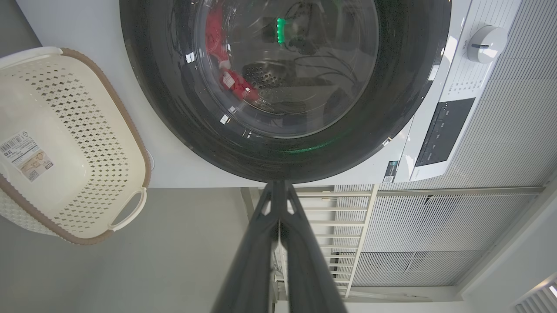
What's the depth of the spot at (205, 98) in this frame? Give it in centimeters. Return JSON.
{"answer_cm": 41.4}

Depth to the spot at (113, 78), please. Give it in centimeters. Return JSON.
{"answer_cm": 40.1}

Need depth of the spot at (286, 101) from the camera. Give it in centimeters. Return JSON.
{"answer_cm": 47.0}

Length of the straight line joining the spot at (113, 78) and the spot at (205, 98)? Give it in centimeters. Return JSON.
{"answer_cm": 18.3}

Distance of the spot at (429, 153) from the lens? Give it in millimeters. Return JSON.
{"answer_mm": 479}

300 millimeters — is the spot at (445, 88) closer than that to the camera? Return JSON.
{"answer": false}

